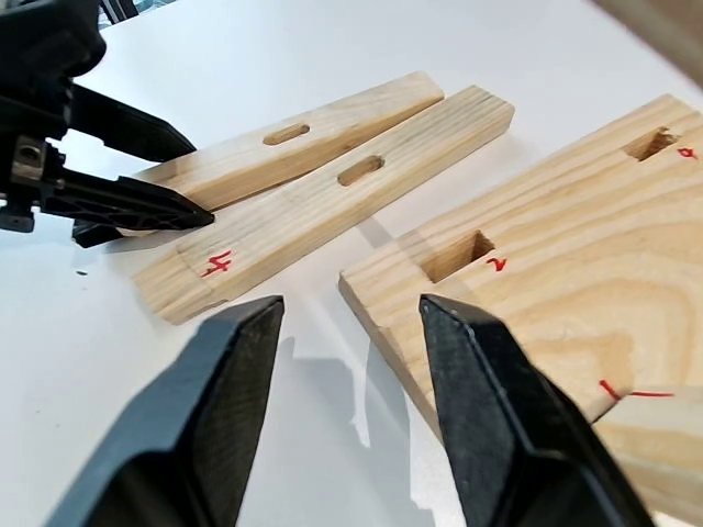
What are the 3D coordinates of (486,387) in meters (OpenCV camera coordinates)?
(0.025, 0.019, 0.061)

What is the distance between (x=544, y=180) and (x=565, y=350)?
0.296ft

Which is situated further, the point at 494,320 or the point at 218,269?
the point at 218,269

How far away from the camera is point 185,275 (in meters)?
0.169

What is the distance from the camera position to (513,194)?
0.167m

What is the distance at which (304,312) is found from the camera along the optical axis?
0.569ft

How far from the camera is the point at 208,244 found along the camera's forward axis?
0.582ft

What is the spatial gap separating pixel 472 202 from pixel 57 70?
0.184 meters

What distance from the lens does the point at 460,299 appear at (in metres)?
0.142

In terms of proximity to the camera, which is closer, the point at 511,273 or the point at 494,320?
the point at 494,320

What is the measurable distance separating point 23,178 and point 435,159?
0.651 ft

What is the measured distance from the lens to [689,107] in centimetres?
18.6

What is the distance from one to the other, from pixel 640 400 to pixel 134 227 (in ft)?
0.791

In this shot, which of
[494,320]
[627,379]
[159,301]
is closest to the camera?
[494,320]

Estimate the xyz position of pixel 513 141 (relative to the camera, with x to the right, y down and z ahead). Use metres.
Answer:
(0.110, -0.096, 0.226)

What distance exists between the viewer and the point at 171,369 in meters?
0.063

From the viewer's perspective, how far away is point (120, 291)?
18.3 cm

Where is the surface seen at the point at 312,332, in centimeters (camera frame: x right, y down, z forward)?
(-1.9, 2.5, 16.8)

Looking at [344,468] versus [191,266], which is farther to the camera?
[191,266]

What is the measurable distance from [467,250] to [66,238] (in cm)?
23.5

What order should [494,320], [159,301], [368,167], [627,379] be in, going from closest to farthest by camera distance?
[494,320] → [627,379] → [159,301] → [368,167]

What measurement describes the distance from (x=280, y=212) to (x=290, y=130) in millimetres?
70

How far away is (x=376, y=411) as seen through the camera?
0.149m
